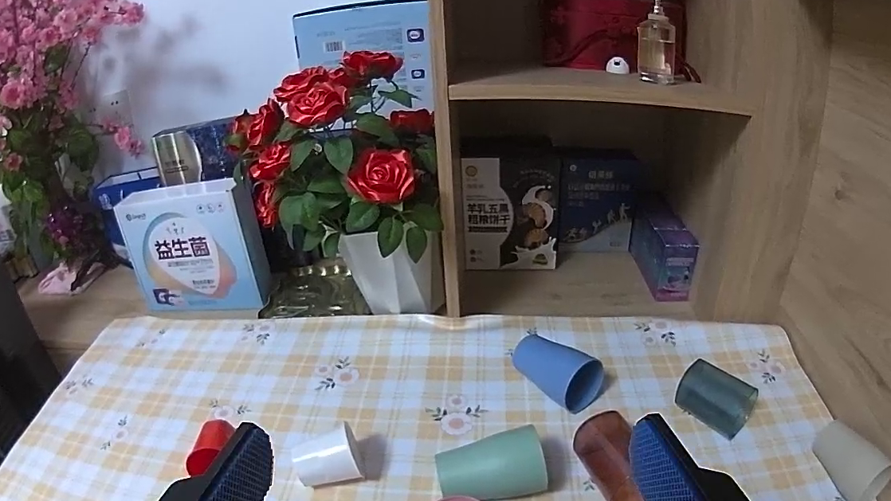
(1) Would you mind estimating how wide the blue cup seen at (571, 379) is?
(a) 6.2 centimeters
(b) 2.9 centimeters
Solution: a
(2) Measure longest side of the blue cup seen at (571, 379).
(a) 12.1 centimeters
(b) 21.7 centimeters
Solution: a
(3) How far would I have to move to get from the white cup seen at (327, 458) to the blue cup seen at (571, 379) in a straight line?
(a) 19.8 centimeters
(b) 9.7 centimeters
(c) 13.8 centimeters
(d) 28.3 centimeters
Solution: d
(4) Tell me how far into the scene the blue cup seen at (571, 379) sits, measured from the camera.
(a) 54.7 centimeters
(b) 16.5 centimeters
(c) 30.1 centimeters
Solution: a
